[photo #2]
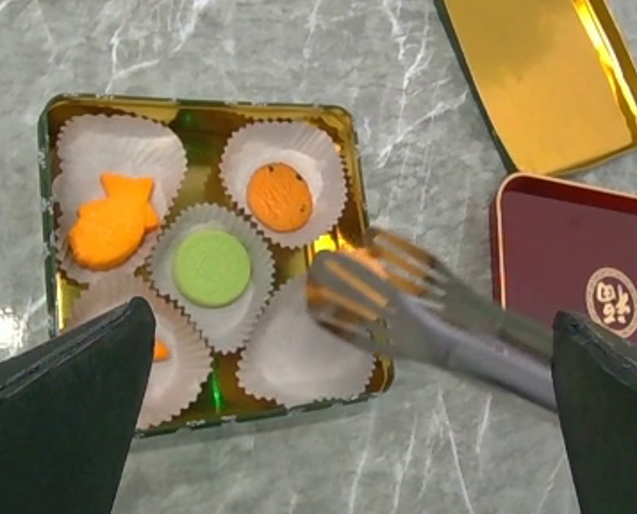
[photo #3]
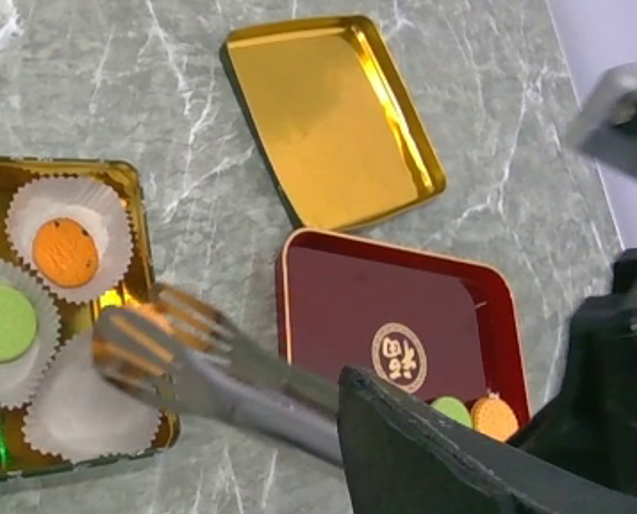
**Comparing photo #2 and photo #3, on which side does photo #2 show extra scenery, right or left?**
Left

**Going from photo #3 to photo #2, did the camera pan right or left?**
Left

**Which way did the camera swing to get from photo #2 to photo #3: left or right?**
Right

